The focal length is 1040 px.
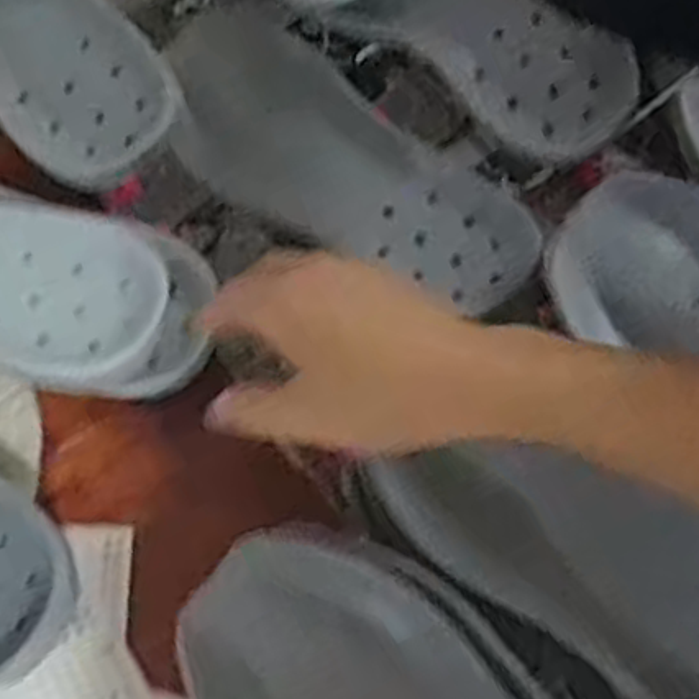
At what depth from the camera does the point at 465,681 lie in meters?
0.455

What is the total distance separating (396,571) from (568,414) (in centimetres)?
16.4

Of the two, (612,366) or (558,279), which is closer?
(612,366)

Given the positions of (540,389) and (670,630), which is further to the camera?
(670,630)

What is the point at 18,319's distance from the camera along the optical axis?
529mm

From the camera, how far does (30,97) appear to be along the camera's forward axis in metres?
0.613

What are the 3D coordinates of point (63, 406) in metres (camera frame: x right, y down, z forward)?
(-0.159, 0.031, 0.574)

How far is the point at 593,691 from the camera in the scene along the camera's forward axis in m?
0.453

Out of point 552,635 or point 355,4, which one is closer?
point 552,635

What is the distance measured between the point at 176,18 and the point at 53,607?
0.382 m

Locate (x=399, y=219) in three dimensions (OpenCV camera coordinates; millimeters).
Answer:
(29, -75, 599)

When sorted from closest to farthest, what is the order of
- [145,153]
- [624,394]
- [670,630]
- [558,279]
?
[624,394]
[670,630]
[558,279]
[145,153]

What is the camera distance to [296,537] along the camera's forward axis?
495 mm

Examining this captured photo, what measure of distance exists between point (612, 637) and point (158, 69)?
402mm

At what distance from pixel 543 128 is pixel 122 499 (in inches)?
12.65

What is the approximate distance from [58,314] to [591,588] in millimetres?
295

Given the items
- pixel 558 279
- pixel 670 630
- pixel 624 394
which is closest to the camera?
pixel 624 394

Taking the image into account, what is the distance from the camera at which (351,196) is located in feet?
1.991

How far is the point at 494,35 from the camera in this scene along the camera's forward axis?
62.6 cm

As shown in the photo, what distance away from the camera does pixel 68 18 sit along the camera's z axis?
62.9 centimetres

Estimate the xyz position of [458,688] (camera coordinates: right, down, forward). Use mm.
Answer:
(47, 147, 454)

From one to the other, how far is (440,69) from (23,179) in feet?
0.844

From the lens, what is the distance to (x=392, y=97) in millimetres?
622
